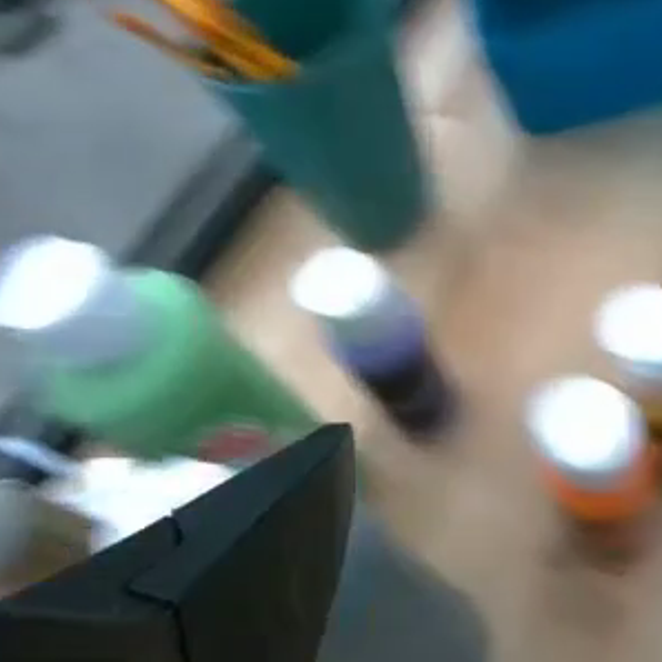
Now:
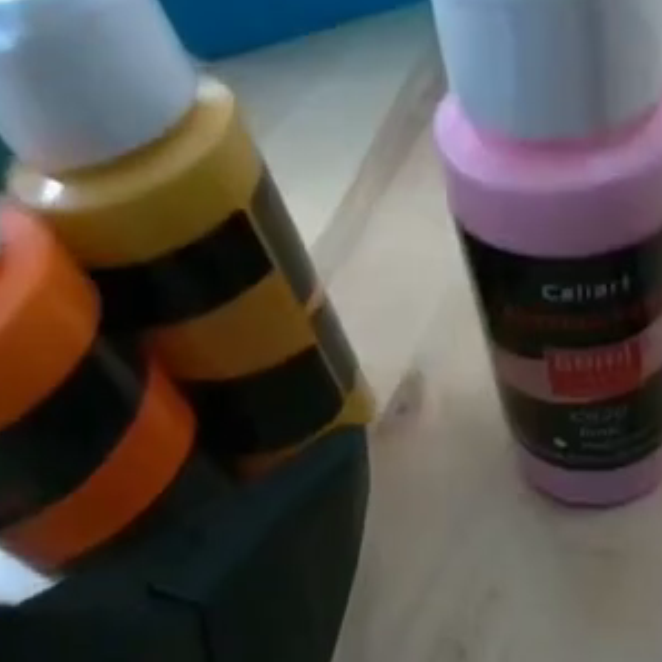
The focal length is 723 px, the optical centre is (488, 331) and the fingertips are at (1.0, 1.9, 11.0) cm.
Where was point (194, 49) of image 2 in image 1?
[527, 126]
